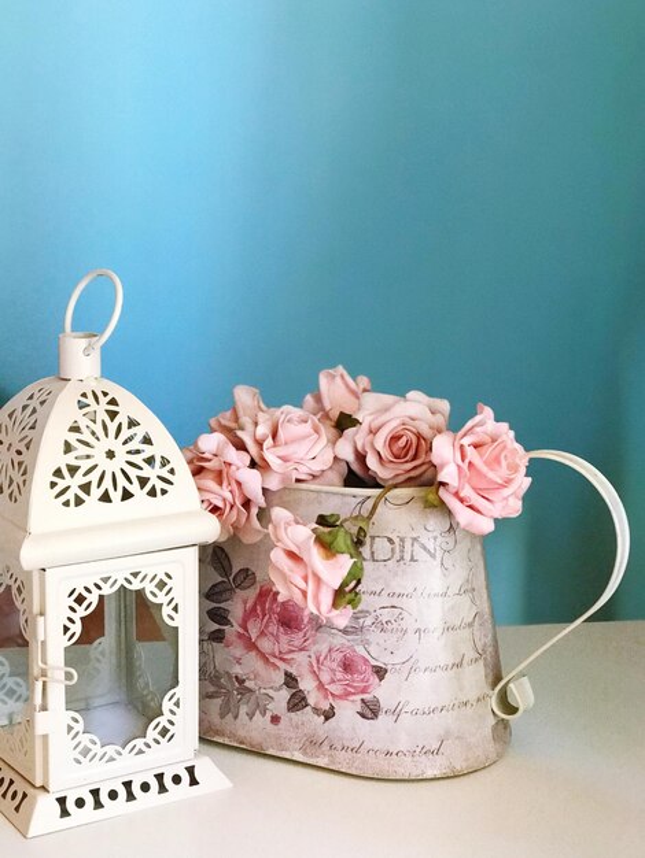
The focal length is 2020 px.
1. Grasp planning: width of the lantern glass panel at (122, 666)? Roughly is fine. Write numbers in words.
Fifty-three millimetres
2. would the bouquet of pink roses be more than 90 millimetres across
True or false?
True
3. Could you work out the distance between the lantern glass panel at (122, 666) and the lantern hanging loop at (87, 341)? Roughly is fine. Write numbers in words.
One hundred fifty-five millimetres
